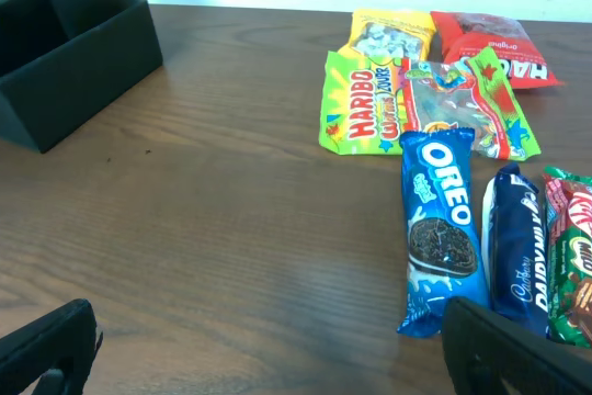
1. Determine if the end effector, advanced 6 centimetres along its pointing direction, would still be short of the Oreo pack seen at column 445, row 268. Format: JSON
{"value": true}
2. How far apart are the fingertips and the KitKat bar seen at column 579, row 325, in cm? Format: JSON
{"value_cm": 21.1}
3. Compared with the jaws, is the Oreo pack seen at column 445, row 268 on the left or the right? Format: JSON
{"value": "right"}
